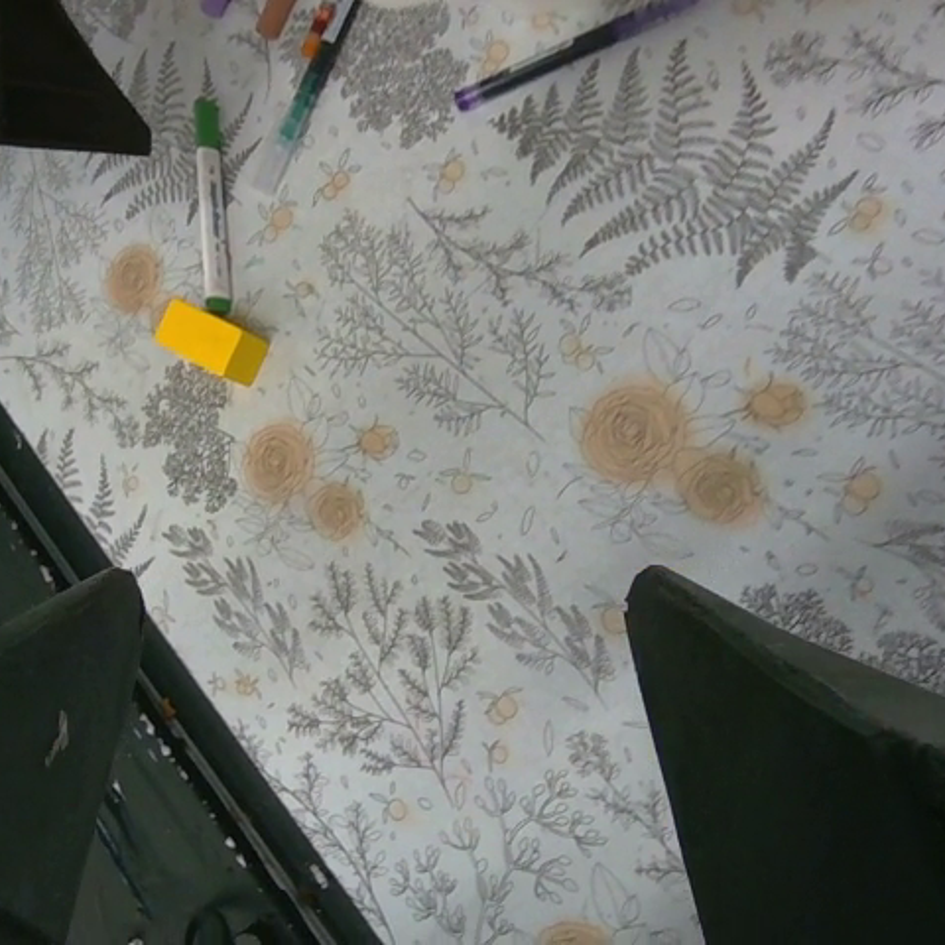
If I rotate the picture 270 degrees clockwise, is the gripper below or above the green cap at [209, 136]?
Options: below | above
above
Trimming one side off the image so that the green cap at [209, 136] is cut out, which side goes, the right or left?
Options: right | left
left
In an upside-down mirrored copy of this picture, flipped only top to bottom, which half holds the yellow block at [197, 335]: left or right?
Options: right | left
left
